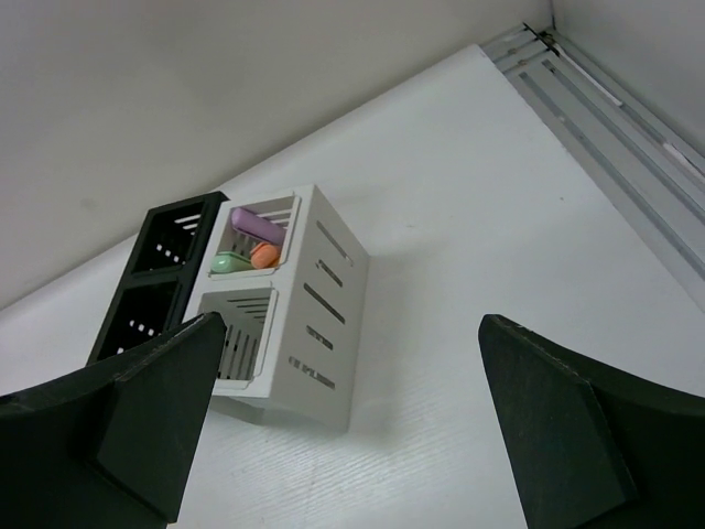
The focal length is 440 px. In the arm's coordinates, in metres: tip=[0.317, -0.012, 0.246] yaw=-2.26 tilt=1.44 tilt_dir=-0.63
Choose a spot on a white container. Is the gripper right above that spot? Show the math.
White container: pixel (292, 314)
Where the gripper would land: (486, 444)
Gap right in the image ≈ -0.109 m
Gap up in the image ≈ 0.081 m
Image right, in the arm's axes = (cos(yaw), sin(yaw)) = (cos(-2.26), sin(-2.26)) = (-0.636, -0.772)
Image up, in the arm's axes = (-sin(yaw), cos(yaw)) = (0.772, -0.636)
Move = gap right × image right + gap up × image up = -0.109 × (-0.636, -0.772) + 0.081 × (0.772, -0.636) = (0.132, 0.033) m
Goal = tip + move = (0.317, -0.012) + (0.132, 0.033) = (0.449, 0.021) m
Distance to move = √(0.132² + 0.033²) = 0.136 m
Lined up (within 0.02 m)? 0.136 ≥ 0.02, so no
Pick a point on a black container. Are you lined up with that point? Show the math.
Black container: pixel (150, 300)
Where the gripper would land: (486, 444)
Gap right in the image ≈ -0.293 m
Gap up in the image ≈ 0.141 m
Image right, in the arm's axes = (cos(yaw), sin(yaw)) = (cos(-2.26), sin(-2.26)) = (-0.636, -0.772)
Image up, in the arm's axes = (-sin(yaw), cos(yaw)) = (0.772, -0.636)
Move = gap right × image right + gap up × image up = -0.293 × (-0.636, -0.772) + 0.141 × (0.772, -0.636) = (0.295, 0.137) m
Goal = tip + move = (0.317, -0.012) + (0.295, 0.137) = (0.612, 0.125) m
Distance to move = √(0.295² + 0.137²) = 0.325 m
Lined up (within 0.02 m)? 0.325 ≥ 0.02, so no
